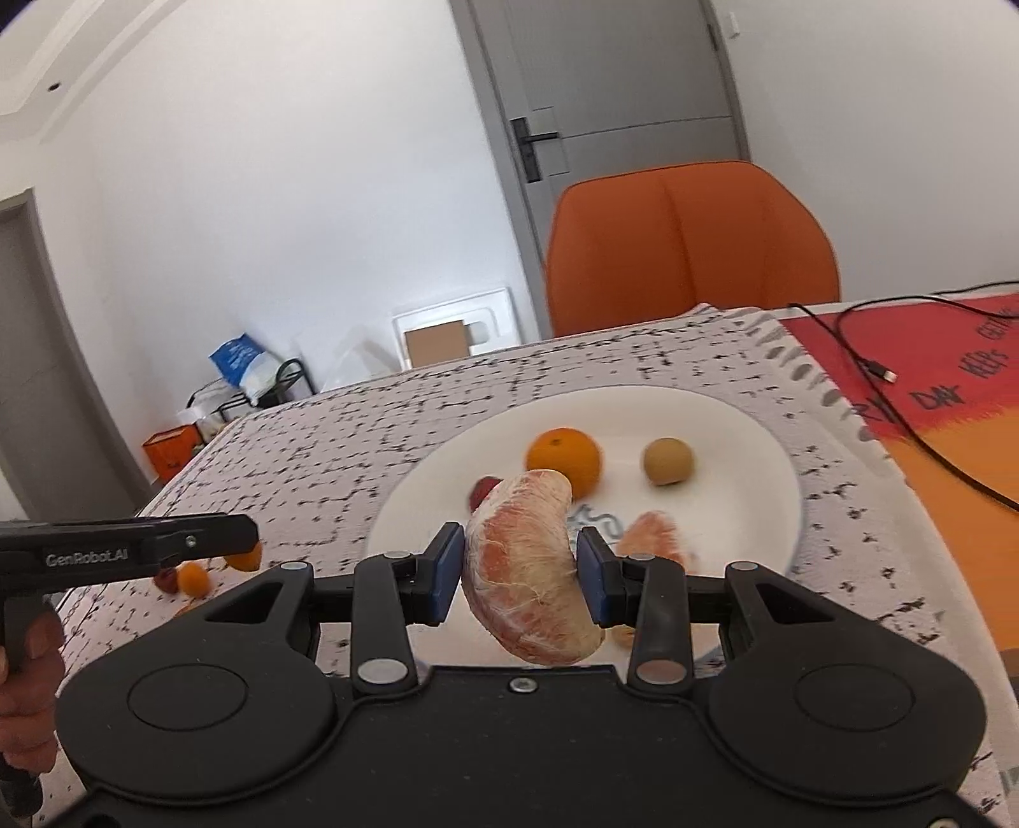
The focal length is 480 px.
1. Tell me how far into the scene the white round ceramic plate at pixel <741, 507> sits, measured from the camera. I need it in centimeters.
20.2 cm.
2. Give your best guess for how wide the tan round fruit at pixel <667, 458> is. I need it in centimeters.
2.7 cm.
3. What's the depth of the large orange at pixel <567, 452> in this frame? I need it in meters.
0.248 m.
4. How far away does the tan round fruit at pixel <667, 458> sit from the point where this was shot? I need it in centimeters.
23.9 cm.
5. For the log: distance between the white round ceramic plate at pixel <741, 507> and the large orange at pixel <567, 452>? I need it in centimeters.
9.3 cm.
